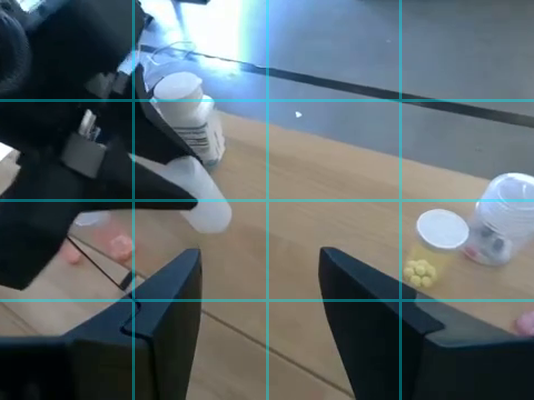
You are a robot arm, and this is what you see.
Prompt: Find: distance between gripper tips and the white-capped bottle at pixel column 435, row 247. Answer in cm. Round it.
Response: 14 cm

